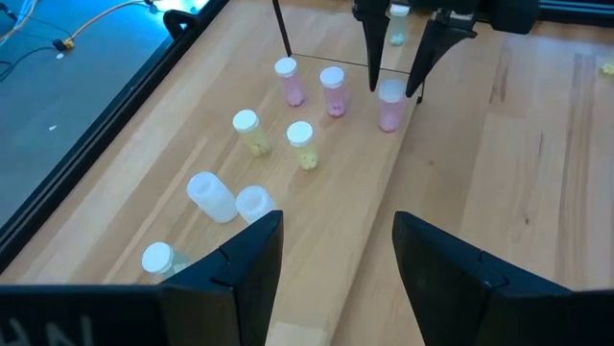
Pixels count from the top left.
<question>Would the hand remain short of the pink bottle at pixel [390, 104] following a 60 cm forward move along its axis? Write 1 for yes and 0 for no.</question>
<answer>0</answer>
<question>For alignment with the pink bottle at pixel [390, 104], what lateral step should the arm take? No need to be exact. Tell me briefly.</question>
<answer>About 7 cm right.</answer>
